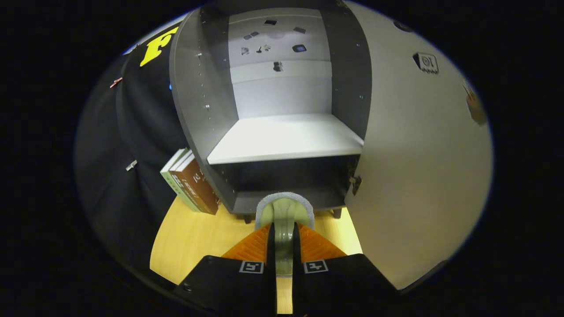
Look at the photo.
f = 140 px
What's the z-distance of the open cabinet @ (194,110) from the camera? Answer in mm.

223 mm

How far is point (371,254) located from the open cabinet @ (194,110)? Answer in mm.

508 mm

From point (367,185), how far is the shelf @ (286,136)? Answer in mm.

223 mm

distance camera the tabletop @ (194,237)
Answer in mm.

400 mm

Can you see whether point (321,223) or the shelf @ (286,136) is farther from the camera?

point (321,223)

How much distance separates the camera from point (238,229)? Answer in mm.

445 mm

